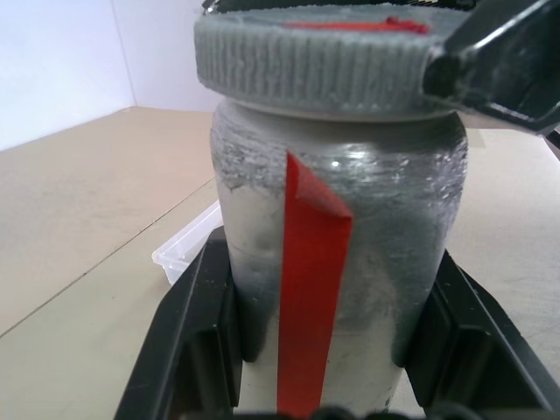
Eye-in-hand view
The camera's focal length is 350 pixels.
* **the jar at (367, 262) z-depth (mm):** 55
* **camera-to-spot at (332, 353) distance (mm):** 63
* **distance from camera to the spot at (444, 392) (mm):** 64
